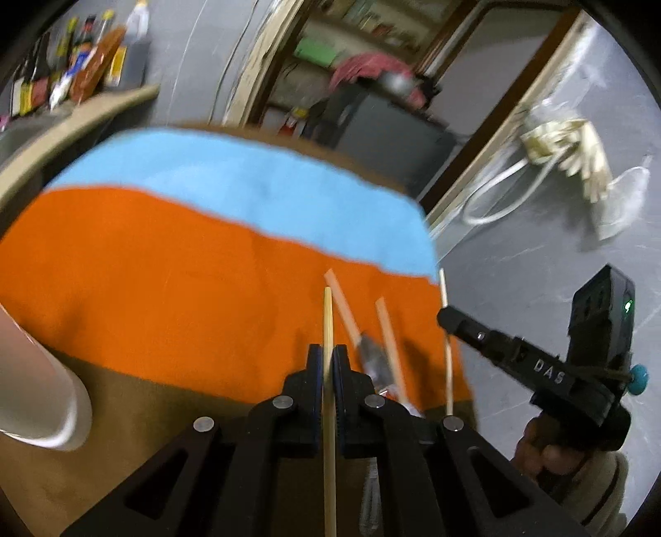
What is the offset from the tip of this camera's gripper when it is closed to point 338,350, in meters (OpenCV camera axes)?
(0.006, -0.007, -0.016)

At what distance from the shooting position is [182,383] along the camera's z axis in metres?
0.13

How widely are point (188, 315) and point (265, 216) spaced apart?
129 millimetres

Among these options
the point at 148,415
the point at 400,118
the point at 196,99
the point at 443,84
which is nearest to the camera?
the point at 148,415

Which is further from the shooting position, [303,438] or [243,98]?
[243,98]

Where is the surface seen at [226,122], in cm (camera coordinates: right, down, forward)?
(-25.5, -42.3, 51.0)

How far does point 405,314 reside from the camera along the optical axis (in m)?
0.26

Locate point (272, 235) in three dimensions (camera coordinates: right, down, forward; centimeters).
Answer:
(-5.1, -4.9, 23.2)

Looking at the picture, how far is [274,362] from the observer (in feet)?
0.55

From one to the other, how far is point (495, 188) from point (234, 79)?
2.688ft

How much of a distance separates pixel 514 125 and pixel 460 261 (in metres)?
0.53

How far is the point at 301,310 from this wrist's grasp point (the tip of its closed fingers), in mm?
76

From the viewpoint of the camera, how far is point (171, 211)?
7.32 inches

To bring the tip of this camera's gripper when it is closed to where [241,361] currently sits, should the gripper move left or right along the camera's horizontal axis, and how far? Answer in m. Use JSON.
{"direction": "left", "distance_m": 0.055}

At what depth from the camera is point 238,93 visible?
1.485 feet

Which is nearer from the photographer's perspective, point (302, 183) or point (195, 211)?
point (195, 211)

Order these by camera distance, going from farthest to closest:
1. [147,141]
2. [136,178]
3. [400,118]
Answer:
[400,118] → [147,141] → [136,178]

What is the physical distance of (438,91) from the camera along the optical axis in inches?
44.23

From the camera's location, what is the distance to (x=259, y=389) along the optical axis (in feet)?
0.49

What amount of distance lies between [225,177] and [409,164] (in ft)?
3.29

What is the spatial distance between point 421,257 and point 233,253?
9.44 inches

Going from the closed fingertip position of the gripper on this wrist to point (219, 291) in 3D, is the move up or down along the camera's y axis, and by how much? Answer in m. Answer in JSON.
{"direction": "up", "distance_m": 0.033}

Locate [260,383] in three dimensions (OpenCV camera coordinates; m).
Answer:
(-0.043, 0.062, 0.153)

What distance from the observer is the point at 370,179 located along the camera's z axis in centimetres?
37.2

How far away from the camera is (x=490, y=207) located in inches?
27.78

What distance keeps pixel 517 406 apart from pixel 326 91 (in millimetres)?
1984

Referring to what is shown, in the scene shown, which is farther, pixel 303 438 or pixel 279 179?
pixel 279 179
